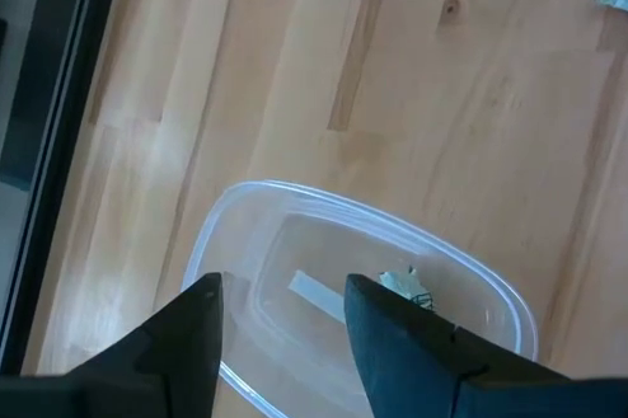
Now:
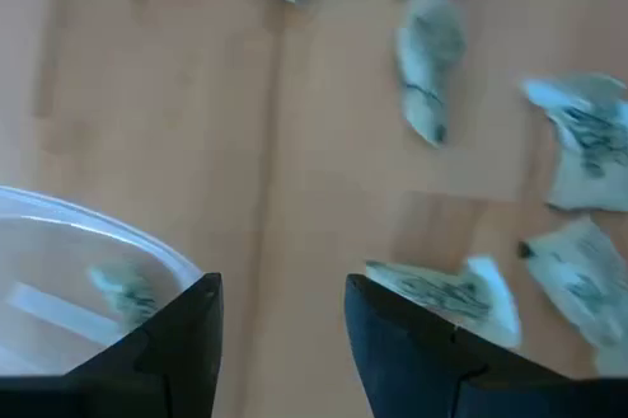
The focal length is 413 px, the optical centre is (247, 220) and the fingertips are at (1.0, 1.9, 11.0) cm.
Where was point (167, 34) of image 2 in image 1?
[477, 58]
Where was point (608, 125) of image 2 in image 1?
out of view
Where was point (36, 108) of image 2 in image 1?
[334, 123]
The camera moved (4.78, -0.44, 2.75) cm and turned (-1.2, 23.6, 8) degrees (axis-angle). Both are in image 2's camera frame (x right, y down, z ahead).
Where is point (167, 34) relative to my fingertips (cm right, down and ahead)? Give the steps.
Match in image 1: (477, 58)
Lens distortion: small
With the camera's turn undone = (477, 58) rotated by (1.2, -23.6, -8) degrees = (267, 51)
Disparity in x = 267 - 167 = 100 px
Pixels from centre = 267 - 247 = 20 px
Depth = (focal length * move right - pixels from centre * move ahead) / disparity = (413 * 4.78 - 20 * 2.75) / 100 = (1974.14 - 55) / 100 = 1919.14 / 100 = 19.2 cm
Right of the camera = (x - centre x) * depth / focal length = (167 - 247) * 19.2 / 413 = -3.7 cm
Down from the camera = (y - centre y) * depth / focal length = (34 - 220) * 19.2 / 413 = -8.6 cm
Offset = (right, down, depth) - fingertips = (-3.7, -8.6, 19.2) - (1.0, 1.9, 11.0) = (-4.7, -10.5, 8.2) cm
Between the fingers? no
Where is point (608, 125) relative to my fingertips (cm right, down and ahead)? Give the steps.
Match in image 1: out of view, so can't triangulate
Depth by eye: about 14.8 cm
Right of the camera: about 13.1 cm
Down from the camera: about -3.5 cm
Offset = (right, down, depth) - fingertips = (13.1, -3.5, 14.8) - (1.0, 1.9, 11.0) = (12.1, -5.4, 3.8) cm
Between the fingers? no
